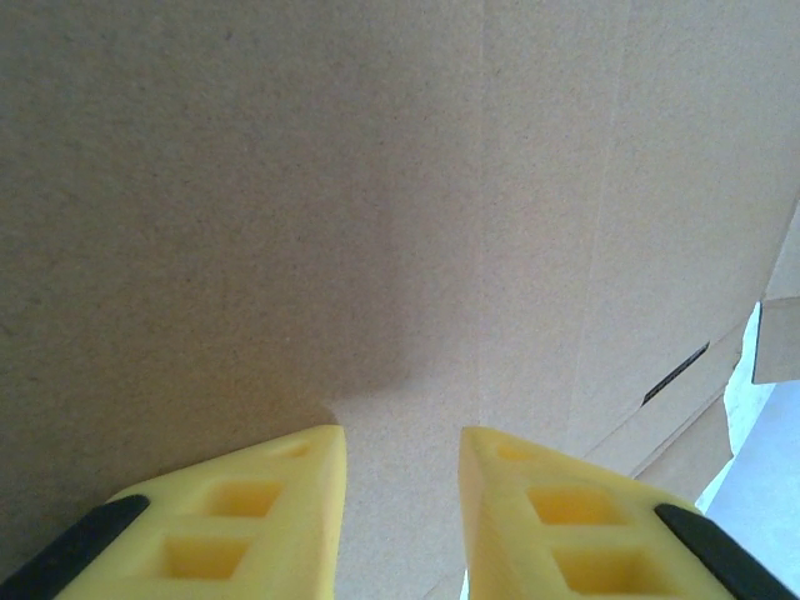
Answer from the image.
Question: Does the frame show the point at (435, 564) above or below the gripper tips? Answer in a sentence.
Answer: In the frame, the point at (435, 564) is below the gripper tips.

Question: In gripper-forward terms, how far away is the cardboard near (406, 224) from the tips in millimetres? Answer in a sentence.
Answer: It's 14 millimetres.

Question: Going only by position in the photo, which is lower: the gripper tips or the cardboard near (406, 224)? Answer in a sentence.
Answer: The gripper tips are lower in the photo.

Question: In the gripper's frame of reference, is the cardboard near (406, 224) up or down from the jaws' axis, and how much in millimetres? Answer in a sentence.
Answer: The cardboard near (406, 224) is 41 millimetres up.

